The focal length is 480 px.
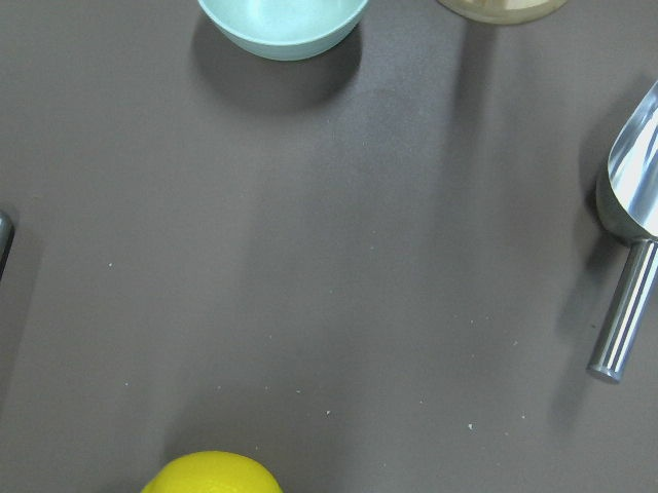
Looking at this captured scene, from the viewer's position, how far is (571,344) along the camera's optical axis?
1.101 ft

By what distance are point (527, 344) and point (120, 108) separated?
35.4 centimetres

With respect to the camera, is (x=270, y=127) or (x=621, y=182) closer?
(x=621, y=182)

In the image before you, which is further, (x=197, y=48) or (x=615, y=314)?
(x=197, y=48)

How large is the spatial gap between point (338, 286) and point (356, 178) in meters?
0.083

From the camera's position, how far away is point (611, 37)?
1.246 ft

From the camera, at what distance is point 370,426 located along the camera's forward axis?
32.7cm

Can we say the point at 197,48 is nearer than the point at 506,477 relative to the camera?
No

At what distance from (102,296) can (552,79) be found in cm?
38.1

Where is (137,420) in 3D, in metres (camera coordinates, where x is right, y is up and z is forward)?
(-0.134, -0.122, 0.330)

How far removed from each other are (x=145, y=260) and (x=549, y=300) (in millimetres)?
295

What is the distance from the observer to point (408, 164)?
0.361m

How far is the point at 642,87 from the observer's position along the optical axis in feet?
1.217

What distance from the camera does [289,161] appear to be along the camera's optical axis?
0.363 metres

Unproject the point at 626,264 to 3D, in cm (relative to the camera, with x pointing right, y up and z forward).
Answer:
(19.0, -1.2, 30.4)

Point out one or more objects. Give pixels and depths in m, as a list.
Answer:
- metal scoop (627, 204): 0.325 m

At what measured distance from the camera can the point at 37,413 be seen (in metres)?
0.332

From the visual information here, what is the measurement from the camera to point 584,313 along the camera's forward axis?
339 mm
